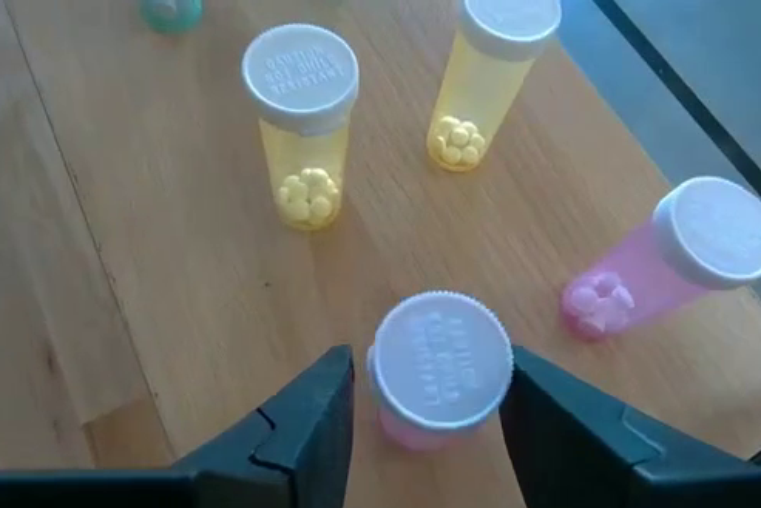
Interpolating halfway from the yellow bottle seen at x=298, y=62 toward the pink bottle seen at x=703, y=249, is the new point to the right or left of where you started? Right.
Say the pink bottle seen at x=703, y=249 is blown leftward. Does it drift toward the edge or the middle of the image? The middle.
